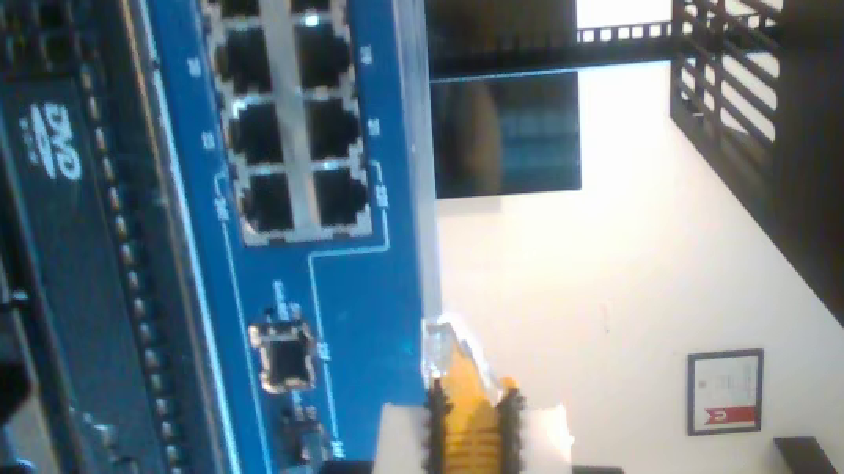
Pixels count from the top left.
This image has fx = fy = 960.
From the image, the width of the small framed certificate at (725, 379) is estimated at 1 foot.
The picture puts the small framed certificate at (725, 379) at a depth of 13 feet.
